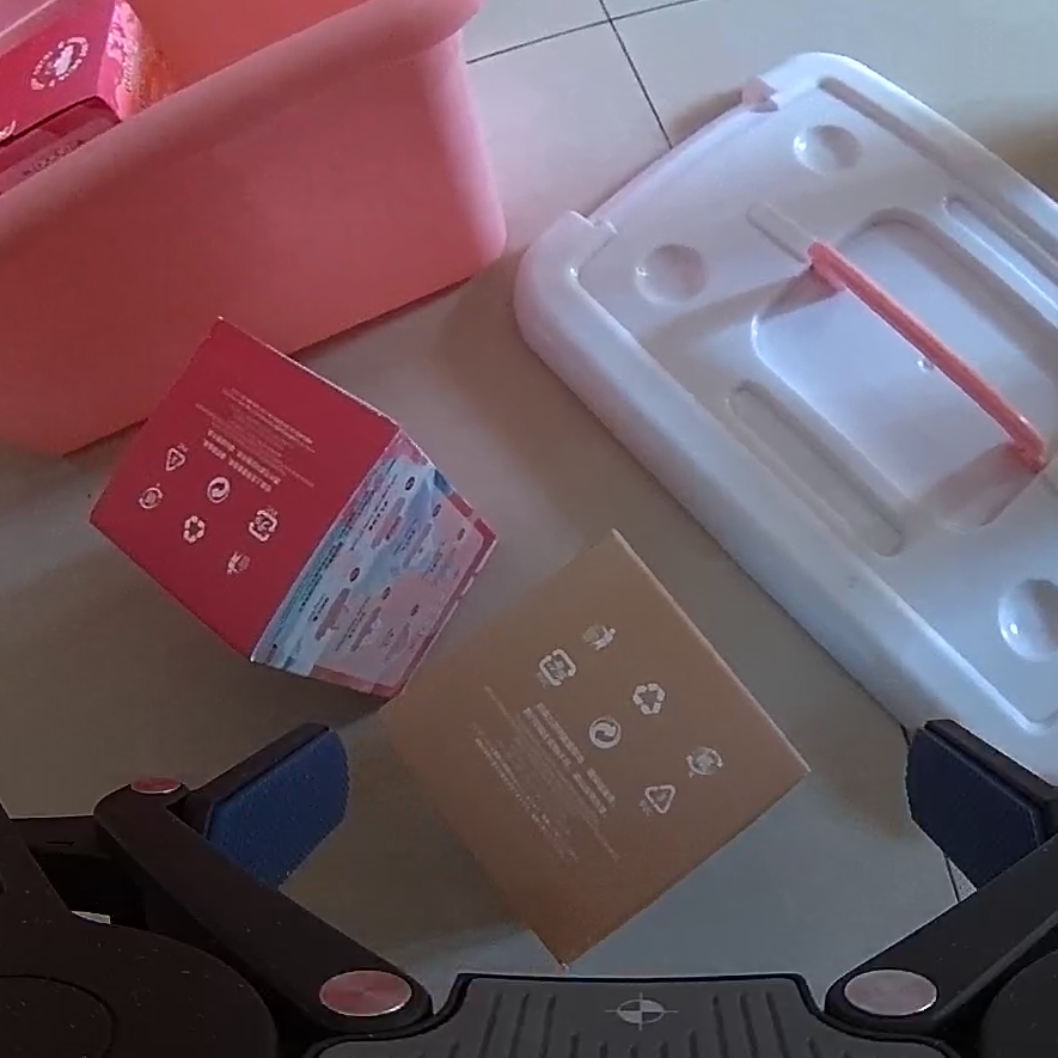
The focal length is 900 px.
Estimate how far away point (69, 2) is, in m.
0.283
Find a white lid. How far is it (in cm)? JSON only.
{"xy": [1008, 599], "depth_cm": 27.8}
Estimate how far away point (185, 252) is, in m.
0.254
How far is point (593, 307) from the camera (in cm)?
32.1
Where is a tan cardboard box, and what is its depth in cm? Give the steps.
Pixel: (589, 744)
Opposite edges: (490, 625), (687, 872)
Apparent size = sqrt((687 - 490)^2 + (872 - 625)^2) = 316 px
Physical size ≈ 6.9 cm
Depth = focal length * physical size / apparent size = 900 * 6.9 / 316 = 19.7 cm
